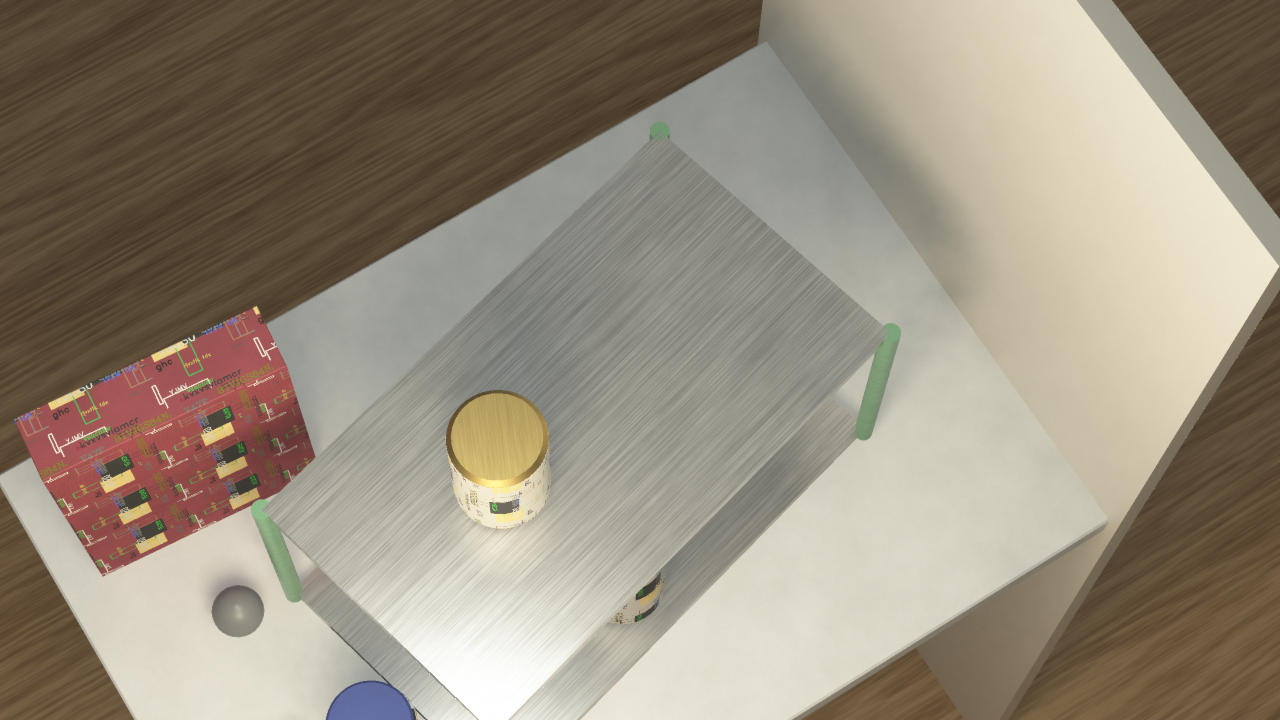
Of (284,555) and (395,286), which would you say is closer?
(284,555)

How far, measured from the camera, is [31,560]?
10.407 feet

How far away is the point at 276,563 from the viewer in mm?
2163

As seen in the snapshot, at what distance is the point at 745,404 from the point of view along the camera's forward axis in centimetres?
208.6

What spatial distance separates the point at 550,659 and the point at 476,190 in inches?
55.05

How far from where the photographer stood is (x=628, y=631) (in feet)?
7.40

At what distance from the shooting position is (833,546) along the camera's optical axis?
229.6cm

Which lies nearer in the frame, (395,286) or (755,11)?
(395,286)

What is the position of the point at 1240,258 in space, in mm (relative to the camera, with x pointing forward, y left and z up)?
(1797, -394, 67)

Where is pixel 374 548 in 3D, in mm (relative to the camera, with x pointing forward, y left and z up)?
(2043, 198, -141)

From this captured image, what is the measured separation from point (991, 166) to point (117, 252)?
1492 millimetres

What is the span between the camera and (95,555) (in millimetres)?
2225

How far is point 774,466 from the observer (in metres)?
2.31

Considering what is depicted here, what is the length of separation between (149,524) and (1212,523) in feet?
4.77

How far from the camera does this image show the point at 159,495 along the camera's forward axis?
2175 millimetres

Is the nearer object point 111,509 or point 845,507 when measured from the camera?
point 111,509

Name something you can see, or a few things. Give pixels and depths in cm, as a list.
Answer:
- ball (237,611): 222.7 cm

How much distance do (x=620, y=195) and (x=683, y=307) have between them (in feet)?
0.35
